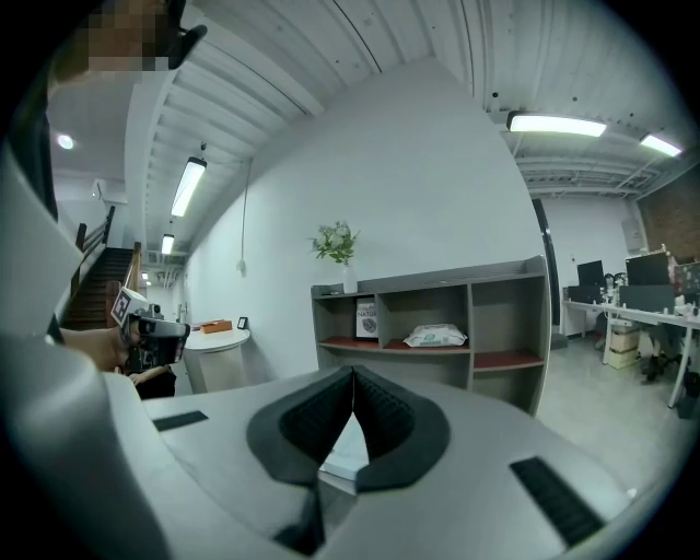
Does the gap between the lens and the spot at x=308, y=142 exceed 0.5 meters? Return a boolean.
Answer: True
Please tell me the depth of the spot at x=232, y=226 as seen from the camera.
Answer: About 1.54 meters
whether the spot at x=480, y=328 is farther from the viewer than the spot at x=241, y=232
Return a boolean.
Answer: False
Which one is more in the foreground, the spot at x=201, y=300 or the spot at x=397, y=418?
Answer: The spot at x=397, y=418
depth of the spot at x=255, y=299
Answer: About 1.23 meters
